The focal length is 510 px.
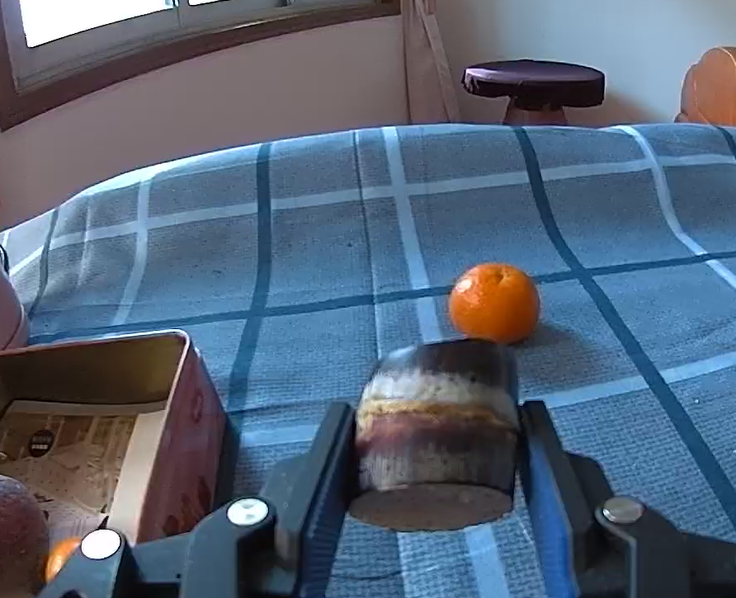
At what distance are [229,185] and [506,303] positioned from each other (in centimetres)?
24.4

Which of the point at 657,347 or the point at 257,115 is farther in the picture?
the point at 257,115

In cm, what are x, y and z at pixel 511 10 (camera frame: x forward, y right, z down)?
(211.4, 66.4, -142.4)

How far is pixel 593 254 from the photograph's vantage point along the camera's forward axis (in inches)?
12.71

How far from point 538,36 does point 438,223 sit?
2288 millimetres

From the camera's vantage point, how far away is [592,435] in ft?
0.65

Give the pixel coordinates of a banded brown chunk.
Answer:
[436, 426]

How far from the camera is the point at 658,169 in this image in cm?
34.9

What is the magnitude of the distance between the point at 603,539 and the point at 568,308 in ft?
0.74

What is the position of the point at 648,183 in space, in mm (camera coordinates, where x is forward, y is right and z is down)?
(349, 221, -93)

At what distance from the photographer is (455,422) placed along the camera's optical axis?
9.7 centimetres

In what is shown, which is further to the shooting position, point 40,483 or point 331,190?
point 331,190

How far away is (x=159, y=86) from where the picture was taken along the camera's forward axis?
116.6cm

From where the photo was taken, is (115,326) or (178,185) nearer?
(115,326)

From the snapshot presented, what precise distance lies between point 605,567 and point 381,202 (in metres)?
0.33

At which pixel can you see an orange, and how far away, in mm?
(494,302), 246 mm

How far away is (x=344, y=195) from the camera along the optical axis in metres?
0.37

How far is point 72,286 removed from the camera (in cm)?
35.8

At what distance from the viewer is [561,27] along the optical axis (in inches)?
80.81

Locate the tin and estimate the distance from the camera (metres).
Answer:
(187, 384), 0.201 metres
